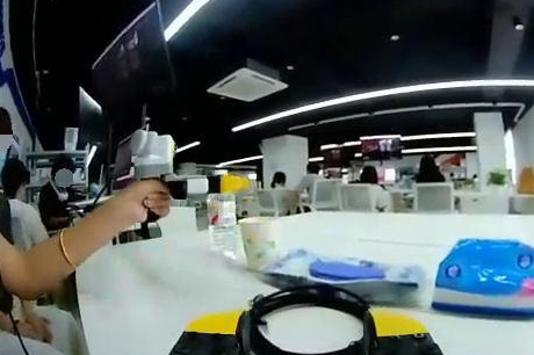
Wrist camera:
Q1. A horizontal scan of the image sees the bottle at (224, 229) before the blue plastic pack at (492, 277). At which edge, right or left, does the scan finish?
A1. Right.

Q2. After exchanging the positions of the blue plastic pack and the paper cup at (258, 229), would the camera see the paper cup as the more distant of the two?
A2. No.

Q3. If this photo were mirrored top-to-bottom, would the bottle at (224, 229) appear on the right or left of the blue plastic pack?
A3. Left.

Q4. With view-space z negative in front of the camera, would the paper cup or the blue plastic pack have a z of greater magnitude? Answer the paper cup or the blue plastic pack.
A4. The paper cup.

